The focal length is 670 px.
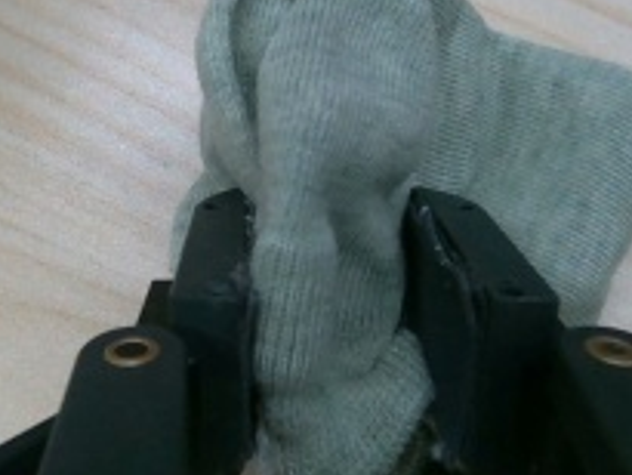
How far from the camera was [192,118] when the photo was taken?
12.5 cm

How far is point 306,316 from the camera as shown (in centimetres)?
7.8

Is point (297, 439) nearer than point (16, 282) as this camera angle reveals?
Yes

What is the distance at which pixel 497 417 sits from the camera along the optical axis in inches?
3.01

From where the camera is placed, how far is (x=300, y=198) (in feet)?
0.254

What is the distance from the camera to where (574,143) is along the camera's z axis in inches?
3.84

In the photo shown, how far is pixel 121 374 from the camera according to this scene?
0.066 meters

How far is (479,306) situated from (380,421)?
0.74 inches

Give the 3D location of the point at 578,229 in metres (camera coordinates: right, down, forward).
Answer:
(0.036, -0.001, 0.095)

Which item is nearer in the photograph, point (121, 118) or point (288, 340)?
point (288, 340)

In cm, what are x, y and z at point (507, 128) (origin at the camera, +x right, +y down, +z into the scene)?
(2.8, -1.6, 9.9)

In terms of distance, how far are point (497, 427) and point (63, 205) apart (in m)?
0.082

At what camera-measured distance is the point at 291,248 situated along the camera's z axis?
0.077 m

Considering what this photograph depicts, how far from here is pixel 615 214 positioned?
9.5 cm

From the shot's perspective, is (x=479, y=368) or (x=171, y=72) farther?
(x=171, y=72)

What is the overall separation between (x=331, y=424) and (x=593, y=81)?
6.2 centimetres

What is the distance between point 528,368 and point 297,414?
0.027 m
